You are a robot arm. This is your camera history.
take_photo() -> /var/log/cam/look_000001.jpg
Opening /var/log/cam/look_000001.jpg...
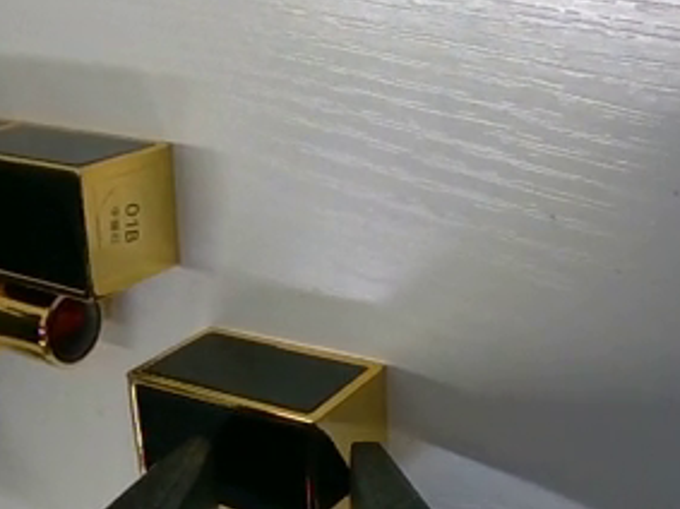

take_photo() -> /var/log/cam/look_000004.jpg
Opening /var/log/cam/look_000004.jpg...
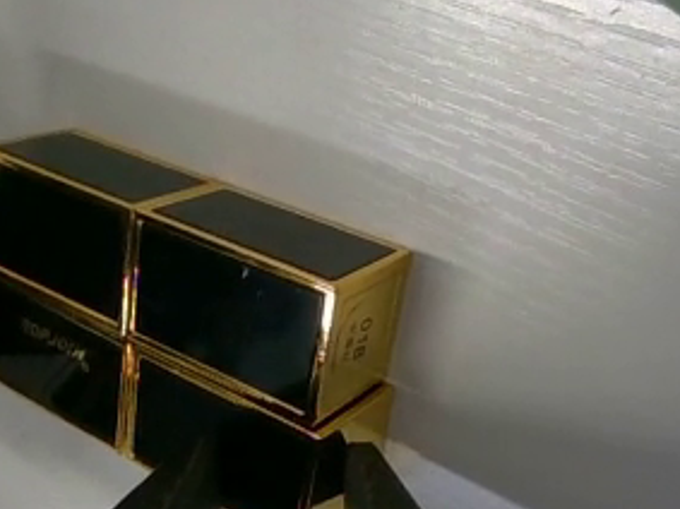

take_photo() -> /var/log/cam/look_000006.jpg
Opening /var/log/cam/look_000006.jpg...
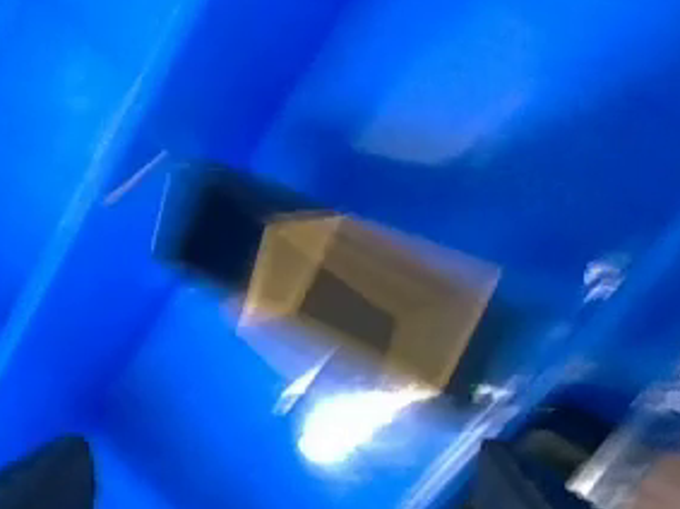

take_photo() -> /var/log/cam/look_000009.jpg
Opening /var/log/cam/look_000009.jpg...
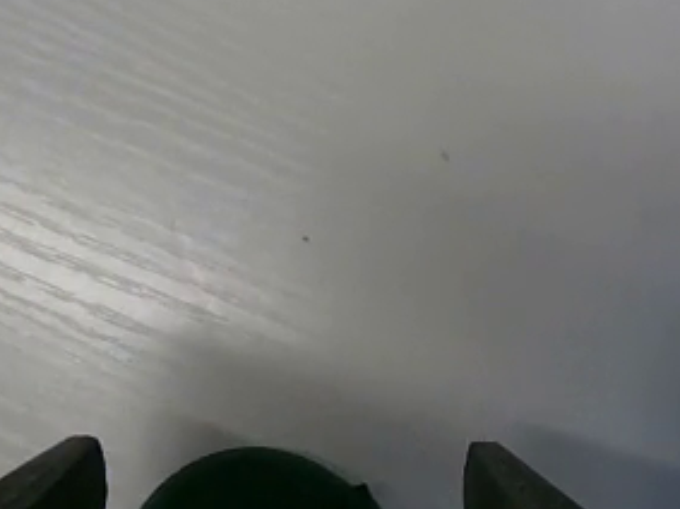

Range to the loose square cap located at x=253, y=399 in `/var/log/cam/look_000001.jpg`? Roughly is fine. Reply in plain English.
Close to 14 centimetres.

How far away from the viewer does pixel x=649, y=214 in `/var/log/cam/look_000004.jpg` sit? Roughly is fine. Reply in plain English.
12 centimetres, roughly.

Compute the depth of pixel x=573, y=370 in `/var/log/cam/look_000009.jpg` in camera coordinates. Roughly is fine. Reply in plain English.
Maybe 17 centimetres.

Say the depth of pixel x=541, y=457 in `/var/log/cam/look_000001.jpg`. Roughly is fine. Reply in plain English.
Its depth is about 14 centimetres.

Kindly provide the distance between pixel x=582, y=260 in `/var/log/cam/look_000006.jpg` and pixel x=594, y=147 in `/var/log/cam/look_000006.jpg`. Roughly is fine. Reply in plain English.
Looks like 2 centimetres.

